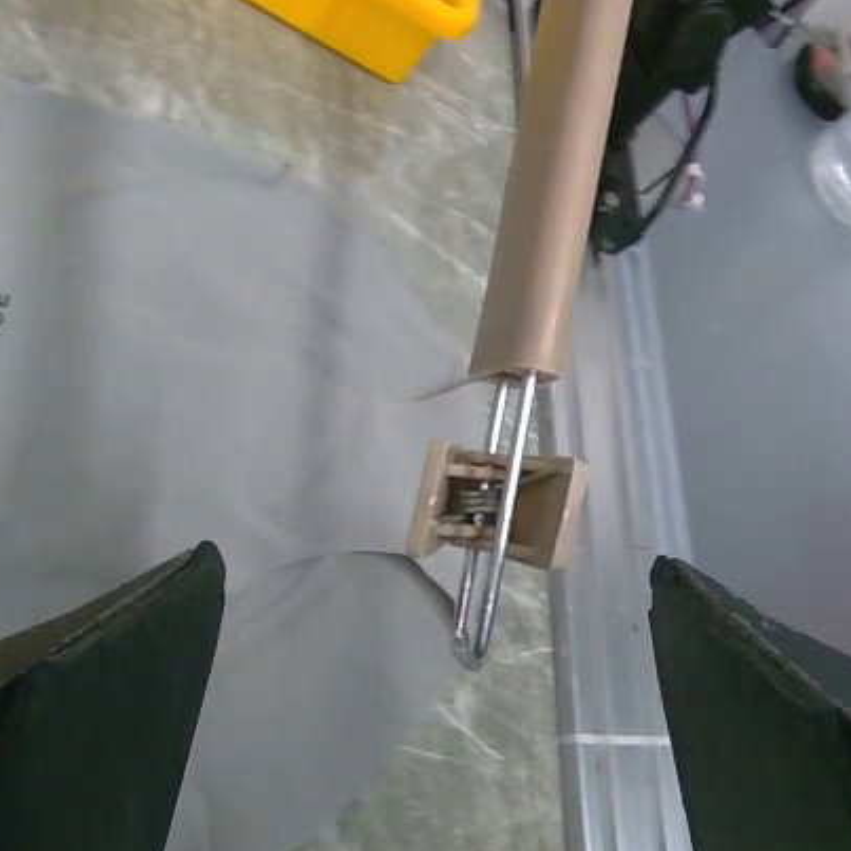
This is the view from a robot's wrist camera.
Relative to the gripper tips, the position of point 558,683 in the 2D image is lower.
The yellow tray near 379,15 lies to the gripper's left.
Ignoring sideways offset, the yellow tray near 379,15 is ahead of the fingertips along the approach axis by 14.5 in.
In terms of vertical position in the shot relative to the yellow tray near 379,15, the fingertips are further down.
